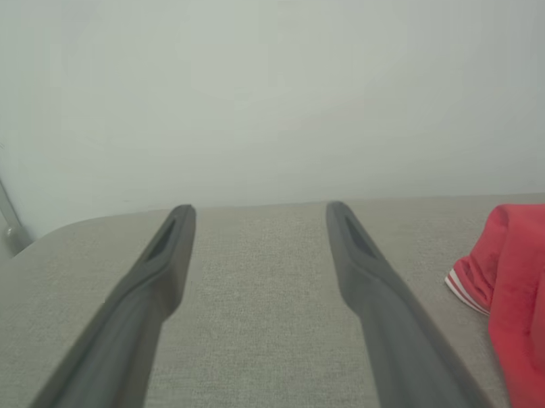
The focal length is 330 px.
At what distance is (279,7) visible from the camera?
0.533 metres

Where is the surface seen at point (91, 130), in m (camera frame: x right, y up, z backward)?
(-0.361, 0.148, -0.656)

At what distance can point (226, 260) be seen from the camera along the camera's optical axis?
1.236ft

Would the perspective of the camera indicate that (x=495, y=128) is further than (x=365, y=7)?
Yes

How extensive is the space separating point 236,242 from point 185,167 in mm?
325

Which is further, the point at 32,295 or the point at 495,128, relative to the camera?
the point at 495,128

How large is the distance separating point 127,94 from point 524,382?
68.0 cm

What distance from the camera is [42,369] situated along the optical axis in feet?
0.886

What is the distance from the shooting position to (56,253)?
1.440 ft

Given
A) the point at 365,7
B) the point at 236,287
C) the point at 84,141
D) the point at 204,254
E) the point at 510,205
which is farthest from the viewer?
the point at 84,141

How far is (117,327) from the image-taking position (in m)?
0.066

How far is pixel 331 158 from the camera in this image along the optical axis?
649mm

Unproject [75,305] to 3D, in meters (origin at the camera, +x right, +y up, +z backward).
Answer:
(-0.197, -0.102, -0.335)

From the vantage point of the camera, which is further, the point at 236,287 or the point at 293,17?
the point at 293,17

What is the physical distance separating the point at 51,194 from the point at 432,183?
821 millimetres

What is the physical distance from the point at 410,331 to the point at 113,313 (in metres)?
0.059

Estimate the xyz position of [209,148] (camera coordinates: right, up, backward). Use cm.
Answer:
(-12.5, 11.2, -65.7)

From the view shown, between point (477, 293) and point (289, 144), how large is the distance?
0.444 m

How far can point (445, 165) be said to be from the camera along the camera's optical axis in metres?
0.640

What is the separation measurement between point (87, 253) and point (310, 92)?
0.440 m

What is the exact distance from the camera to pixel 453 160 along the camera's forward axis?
0.634 m

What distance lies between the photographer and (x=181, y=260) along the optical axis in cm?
8.9

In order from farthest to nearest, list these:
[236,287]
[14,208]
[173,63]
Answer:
[14,208] → [173,63] → [236,287]
